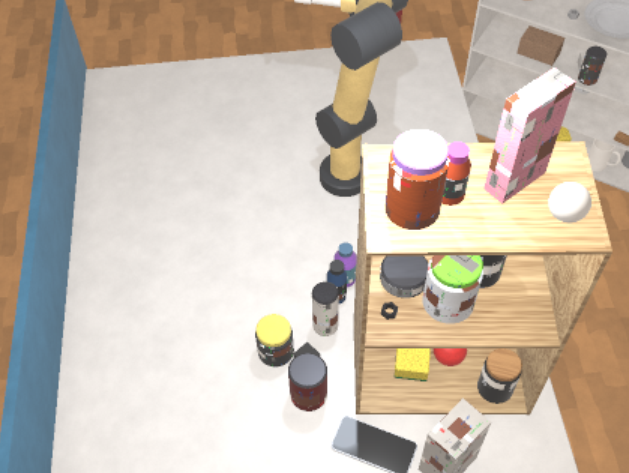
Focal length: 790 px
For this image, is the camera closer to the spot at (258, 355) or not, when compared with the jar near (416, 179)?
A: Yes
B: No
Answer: B
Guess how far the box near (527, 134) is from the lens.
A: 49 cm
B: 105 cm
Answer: B
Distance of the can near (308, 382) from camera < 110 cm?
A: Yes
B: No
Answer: B
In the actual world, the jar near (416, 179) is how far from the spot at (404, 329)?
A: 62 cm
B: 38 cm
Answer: B
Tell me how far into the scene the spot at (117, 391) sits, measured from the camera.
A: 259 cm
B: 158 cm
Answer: B
